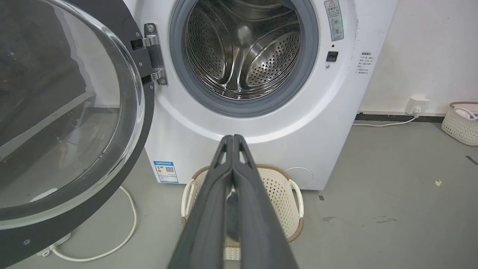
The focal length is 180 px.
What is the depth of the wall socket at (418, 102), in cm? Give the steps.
Actual size ≈ 11.7 cm
Edges: (413, 114), (422, 95)
Size in the image = √((422 − 413)² + (114 − 95)²) = 21 px
Distance = focal length × actual size / size in the image = 180 × 11.7 / 21 = 100.3 cm
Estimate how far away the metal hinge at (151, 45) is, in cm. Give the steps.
Actual size ≈ 13.8 cm
Edges: (147, 23), (159, 84)
Size in the image = √((159 − 147)² + (84 − 23)²) = 62 px
Distance = focal length × actual size / size in the image = 180 × 13.8 / 62 = 40.1 cm
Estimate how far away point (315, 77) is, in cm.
43.5
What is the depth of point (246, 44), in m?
0.723
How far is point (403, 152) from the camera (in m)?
0.835
